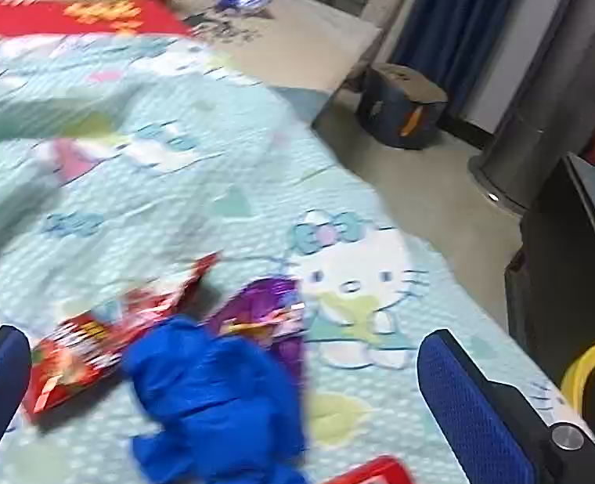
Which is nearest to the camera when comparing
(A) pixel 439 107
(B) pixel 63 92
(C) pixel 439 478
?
(C) pixel 439 478

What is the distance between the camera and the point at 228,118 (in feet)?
1.12

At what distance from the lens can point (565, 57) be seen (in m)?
1.49

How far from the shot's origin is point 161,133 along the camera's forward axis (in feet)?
1.02

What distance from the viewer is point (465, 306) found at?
0.30m

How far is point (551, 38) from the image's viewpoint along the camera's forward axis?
152.4 centimetres

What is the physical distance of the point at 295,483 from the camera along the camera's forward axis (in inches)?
6.56

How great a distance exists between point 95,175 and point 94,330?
104mm

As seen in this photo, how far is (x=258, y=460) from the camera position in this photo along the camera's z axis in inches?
5.92

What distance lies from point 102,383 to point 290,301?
3.65 inches

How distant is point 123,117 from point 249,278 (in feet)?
0.48

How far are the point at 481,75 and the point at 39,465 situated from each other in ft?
7.27

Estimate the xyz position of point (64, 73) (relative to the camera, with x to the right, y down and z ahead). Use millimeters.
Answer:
(-170, -124, 309)

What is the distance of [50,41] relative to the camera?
1.154ft

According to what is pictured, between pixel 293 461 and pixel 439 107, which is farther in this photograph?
pixel 439 107

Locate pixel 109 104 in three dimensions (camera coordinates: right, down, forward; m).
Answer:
(-0.124, -0.091, 0.292)

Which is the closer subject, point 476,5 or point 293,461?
point 293,461
